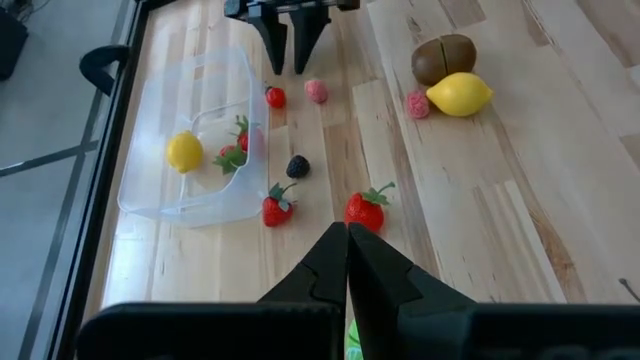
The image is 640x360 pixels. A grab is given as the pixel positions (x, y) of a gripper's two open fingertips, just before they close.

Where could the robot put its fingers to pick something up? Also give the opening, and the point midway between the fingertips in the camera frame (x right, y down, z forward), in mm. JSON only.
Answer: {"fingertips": [[279, 165], [320, 174]], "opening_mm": 53, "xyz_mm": [-25, -15, 360]}

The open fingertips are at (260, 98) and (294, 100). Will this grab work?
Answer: Yes

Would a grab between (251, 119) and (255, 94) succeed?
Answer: No

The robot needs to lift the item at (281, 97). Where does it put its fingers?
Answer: [[260, 104], [294, 95]]

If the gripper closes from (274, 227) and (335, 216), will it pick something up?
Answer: No

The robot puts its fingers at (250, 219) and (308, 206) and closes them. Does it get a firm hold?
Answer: Yes

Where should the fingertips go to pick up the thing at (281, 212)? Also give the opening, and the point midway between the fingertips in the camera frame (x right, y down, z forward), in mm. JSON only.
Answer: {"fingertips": [[257, 211], [299, 201]], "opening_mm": 49, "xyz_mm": [-47, 25, 348]}

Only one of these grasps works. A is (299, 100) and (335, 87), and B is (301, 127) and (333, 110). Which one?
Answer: A

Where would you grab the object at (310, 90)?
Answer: [[301, 101], [333, 85]]

